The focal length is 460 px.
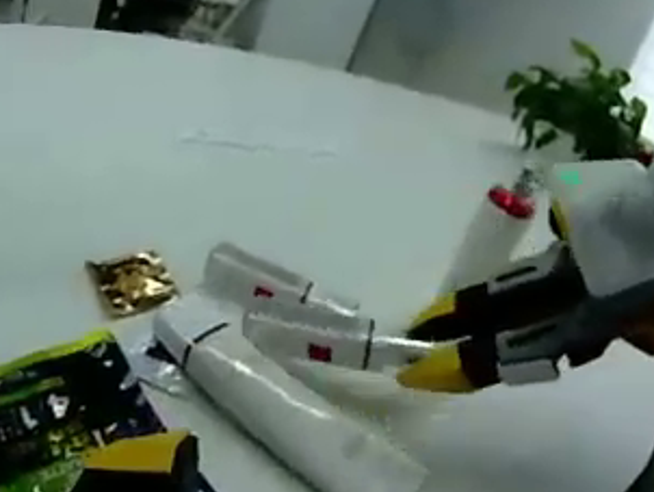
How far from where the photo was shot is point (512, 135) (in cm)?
136.8

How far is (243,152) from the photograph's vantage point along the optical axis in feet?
1.937

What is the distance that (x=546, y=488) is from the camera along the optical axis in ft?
0.870

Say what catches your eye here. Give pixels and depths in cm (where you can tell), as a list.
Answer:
- potted plant (581, 109): 89.3 cm
- round white table (22, 124)

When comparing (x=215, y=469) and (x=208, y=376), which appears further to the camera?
(x=208, y=376)

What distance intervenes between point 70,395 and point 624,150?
1.118 meters

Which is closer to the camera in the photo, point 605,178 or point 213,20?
point 605,178

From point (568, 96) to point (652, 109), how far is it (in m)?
1.724

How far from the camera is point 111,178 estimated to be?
440 mm

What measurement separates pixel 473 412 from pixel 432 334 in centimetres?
8.2

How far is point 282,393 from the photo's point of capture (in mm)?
266

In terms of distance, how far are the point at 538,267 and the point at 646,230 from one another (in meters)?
0.098

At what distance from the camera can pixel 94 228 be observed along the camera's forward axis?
14.49 inches

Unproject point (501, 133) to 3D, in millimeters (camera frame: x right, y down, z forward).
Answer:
(536, -356, 1336)

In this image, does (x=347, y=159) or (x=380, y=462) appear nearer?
(x=380, y=462)

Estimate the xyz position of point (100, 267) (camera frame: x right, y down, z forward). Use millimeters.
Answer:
(-180, 17, 332)

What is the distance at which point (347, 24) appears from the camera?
299.4cm

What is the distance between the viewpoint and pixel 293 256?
0.431 meters
